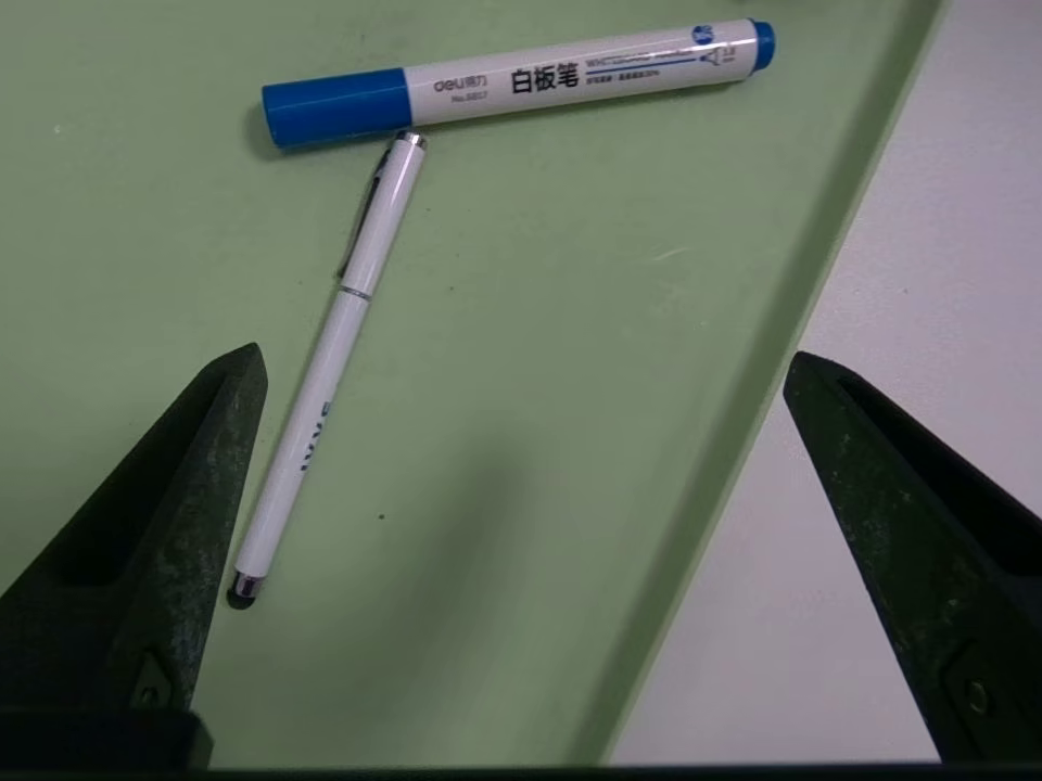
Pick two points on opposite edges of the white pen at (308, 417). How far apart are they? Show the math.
Actual span ≈ 13.8 cm
Endpoints: (241, 607), (411, 131)
Apparent span = √((411 - 241)² + (607 - 131)²) = 505 px
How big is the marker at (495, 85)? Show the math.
Actual span ≈ 14.2 cm
Endpoints: (266, 118), (774, 46)
Apparent span = √((774 - 266)² + (118 - 46)²) = 513 px
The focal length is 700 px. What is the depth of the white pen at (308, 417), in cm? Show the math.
Distance from the camera = focal length × actual span / apparent span = 700 × 13.8 / 505 = 19.1 cm
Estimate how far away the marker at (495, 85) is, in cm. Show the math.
Distance from the camera = focal length × actual span / apparent span = 700 × 14.2 / 513 = 19.4 cm
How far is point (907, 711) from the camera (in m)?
0.217
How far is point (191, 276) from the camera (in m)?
0.194
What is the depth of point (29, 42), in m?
0.190
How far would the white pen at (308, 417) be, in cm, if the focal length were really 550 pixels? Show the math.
Distance from the camera = focal length × actual span / apparent span = 550 × 13.8 / 505 = 15.0 cm
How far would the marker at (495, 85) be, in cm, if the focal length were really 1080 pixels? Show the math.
Distance from the camera = focal length × actual span / apparent span = 1080 × 14.2 / 513 = 29.9 cm
